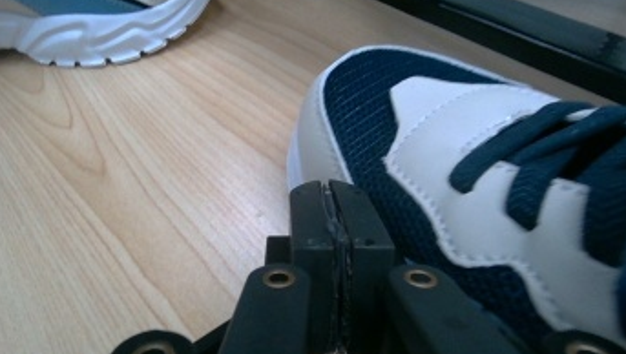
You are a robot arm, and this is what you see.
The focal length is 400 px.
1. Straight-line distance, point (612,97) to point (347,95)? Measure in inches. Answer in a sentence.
It comes to 5.4 in.
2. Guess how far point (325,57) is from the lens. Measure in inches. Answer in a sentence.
That's 8.3 in.
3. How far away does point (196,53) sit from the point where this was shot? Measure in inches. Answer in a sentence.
The camera is 8.6 in from point (196,53).
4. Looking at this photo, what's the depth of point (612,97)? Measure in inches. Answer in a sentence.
It's about 7.1 in away.
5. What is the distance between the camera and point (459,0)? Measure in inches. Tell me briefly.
Roughly 8.6 in.
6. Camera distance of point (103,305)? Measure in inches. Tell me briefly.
Looks like 5.1 in.
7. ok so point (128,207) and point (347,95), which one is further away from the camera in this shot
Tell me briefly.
point (128,207)
